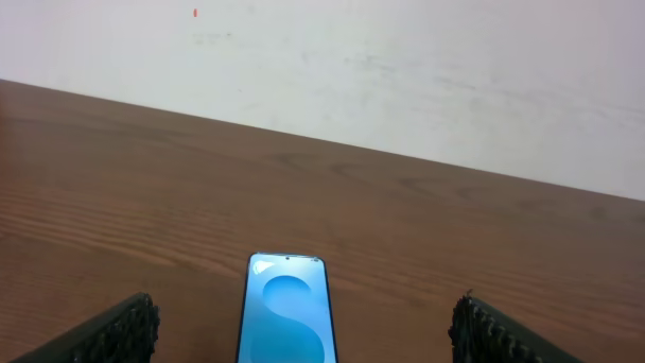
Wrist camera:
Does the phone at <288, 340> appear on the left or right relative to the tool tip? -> left
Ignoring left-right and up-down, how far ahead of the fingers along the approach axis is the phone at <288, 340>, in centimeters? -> 11.8
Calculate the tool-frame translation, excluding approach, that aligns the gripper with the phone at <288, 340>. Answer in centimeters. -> 1.5 left, 14.9 down
